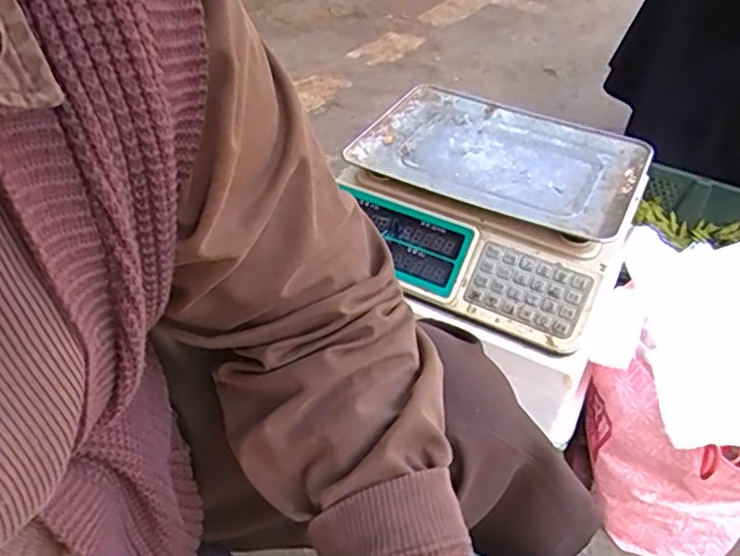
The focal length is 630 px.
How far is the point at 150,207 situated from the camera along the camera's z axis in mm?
225

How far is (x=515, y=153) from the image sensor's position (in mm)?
796

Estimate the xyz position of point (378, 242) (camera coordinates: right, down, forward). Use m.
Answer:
(0.005, -0.021, 0.369)

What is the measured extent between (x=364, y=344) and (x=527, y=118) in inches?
24.86

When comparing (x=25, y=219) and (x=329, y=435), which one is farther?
(x=329, y=435)

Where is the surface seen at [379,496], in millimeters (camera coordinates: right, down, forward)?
(4, 101, 293)

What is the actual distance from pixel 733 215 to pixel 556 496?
0.953 m

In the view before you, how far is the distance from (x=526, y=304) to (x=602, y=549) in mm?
354

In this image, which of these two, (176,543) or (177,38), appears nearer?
(177,38)

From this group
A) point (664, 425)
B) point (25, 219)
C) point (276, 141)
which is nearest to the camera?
point (25, 219)

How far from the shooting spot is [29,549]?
0.271 meters

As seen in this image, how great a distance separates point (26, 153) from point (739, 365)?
0.758 metres

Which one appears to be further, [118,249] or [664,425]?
[664,425]

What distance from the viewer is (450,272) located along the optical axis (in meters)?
0.705

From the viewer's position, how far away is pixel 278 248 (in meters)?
0.295

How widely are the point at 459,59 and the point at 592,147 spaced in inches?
50.48

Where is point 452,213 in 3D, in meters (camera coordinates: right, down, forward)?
(0.093, -0.073, 0.714)

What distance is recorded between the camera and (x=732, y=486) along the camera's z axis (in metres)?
0.684

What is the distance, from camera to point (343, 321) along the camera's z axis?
322 mm

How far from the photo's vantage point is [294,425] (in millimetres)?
314

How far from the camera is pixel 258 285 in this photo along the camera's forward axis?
0.982 feet

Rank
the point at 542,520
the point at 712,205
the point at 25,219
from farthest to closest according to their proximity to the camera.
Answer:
the point at 712,205, the point at 542,520, the point at 25,219

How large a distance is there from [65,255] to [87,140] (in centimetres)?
3.7
